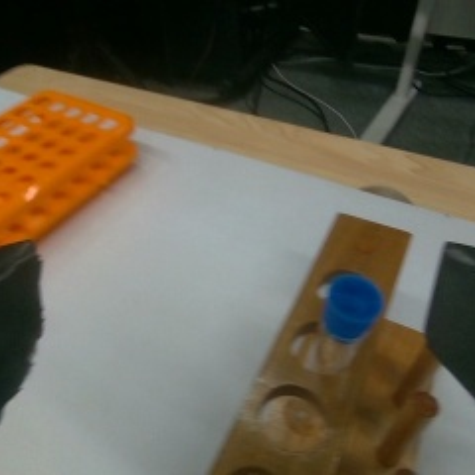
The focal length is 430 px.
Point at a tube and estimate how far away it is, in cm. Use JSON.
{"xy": [347, 315], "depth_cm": 12.5}
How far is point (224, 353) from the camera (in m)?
0.258
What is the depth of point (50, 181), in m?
0.320
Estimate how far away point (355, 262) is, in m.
0.188
